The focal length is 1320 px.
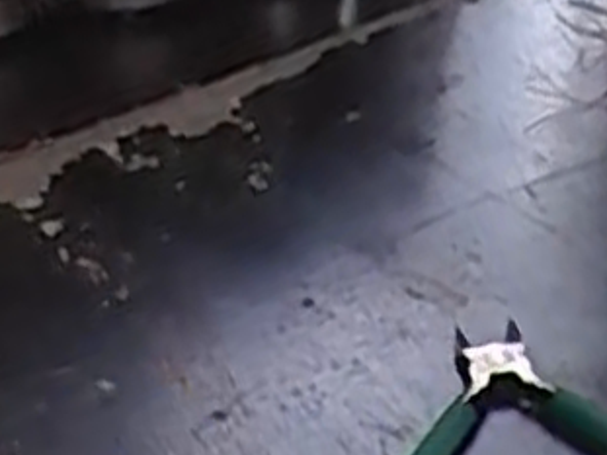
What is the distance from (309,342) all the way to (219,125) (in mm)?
195

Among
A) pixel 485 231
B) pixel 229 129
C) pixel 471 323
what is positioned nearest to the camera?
pixel 471 323

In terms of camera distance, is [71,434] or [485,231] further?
[485,231]

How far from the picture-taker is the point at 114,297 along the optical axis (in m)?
0.58

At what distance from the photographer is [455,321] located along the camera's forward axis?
0.55 meters

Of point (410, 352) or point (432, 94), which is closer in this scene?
point (410, 352)

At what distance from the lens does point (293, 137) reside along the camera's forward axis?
69.0 centimetres

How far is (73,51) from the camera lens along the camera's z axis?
31.56 inches

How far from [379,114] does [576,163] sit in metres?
0.11

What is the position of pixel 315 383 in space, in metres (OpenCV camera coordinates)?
(0.005, 0.062, 0.523)

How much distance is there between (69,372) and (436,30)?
34.7 centimetres

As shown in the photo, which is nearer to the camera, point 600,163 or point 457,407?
point 457,407

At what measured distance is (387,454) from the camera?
486 millimetres

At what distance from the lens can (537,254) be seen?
596mm

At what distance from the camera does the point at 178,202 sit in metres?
0.65

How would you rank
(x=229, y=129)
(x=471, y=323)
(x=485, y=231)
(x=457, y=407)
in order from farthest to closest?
(x=229, y=129) > (x=485, y=231) > (x=471, y=323) > (x=457, y=407)

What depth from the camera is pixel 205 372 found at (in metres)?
0.54

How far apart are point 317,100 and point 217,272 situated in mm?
164

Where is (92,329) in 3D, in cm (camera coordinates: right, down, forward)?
(-8.8, 4.3, 56.7)

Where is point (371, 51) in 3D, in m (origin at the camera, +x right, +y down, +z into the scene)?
(0.040, -0.102, 0.770)

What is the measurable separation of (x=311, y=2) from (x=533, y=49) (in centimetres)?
17.3

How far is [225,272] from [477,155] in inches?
5.95

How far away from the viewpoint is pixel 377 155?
669mm
